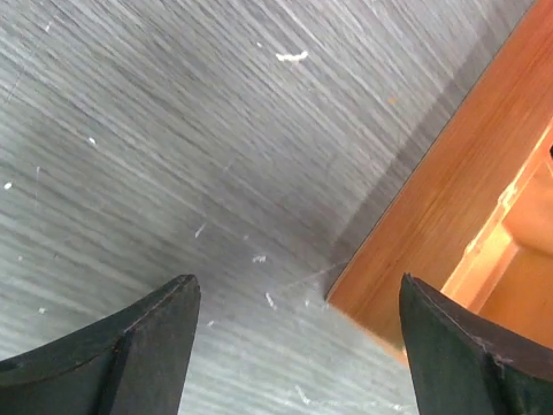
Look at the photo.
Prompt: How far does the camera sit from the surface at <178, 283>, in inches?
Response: 5.4 in.

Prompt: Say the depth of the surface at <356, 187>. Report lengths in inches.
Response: 7.1 in.

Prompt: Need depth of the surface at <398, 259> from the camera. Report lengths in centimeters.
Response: 16.8 cm.

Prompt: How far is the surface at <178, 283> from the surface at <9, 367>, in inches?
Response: 2.4 in.

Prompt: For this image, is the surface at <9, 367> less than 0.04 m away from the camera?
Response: No.

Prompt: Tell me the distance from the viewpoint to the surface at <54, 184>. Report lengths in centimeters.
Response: 13.2 cm.

